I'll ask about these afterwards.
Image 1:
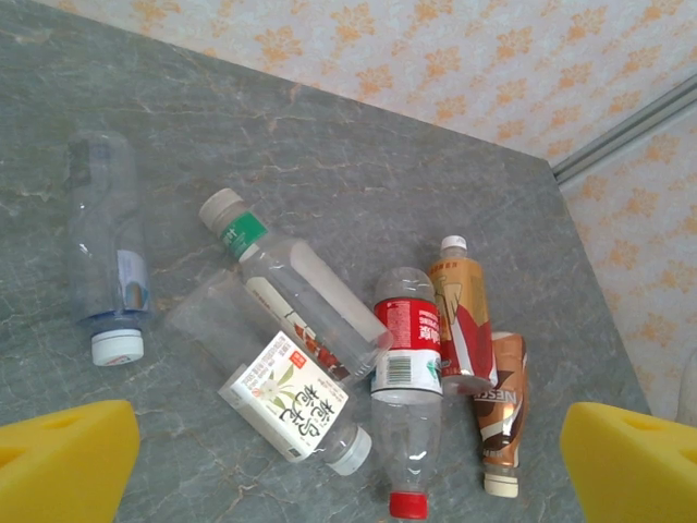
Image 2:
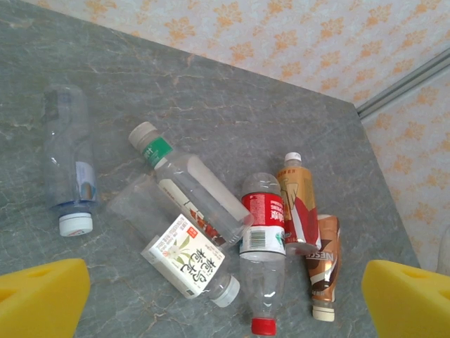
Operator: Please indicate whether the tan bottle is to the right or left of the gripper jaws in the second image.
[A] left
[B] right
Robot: B
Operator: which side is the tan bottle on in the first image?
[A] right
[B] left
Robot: A
